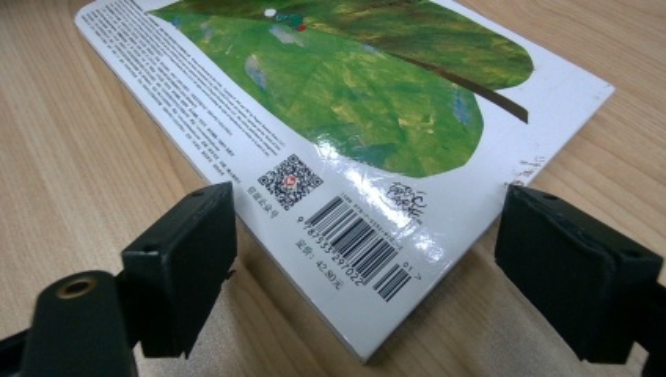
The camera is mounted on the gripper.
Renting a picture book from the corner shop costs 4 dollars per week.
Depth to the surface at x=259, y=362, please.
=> From the viewpoint of this photo, the surface at x=259, y=362 is 3.6 inches away.
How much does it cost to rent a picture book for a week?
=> It costs 4 dollars per week.
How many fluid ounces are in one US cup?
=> 8 fluid ounces
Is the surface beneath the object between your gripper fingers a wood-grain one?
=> Yes, it has a light wood-grain look.
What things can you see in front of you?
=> I can see a book with a leaf picture, a QR code and a barcode, a wood-grain tabletop, and my two black gripper fingers.
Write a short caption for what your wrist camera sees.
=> A glossy book with a painted green leaf on its cover lies on a wooden table between two black gripper fingers.
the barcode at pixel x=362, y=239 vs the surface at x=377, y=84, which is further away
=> For the barcode at pixel x=362, y=239 versus the surface at x=377, y=84, the deeper object is the surface at x=377, y=84.
